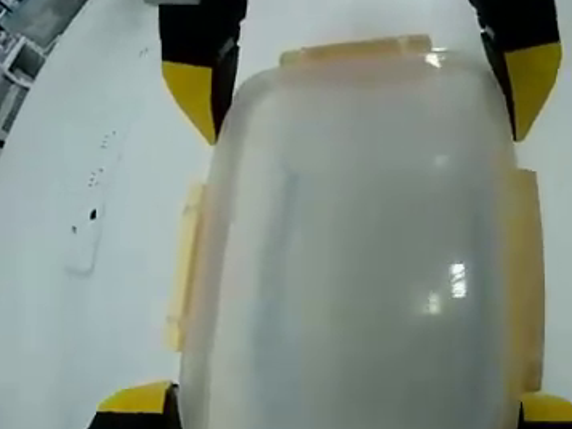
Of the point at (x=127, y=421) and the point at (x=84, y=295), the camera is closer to the point at (x=127, y=421).
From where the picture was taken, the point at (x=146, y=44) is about 15 inches away.
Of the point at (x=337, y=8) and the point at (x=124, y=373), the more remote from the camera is the point at (x=337, y=8).
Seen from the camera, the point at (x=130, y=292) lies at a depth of 9 inches.
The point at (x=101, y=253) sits 10 inches from the camera.
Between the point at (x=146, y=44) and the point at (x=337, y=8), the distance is 10 inches.
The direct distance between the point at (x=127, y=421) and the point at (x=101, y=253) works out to 9 inches.
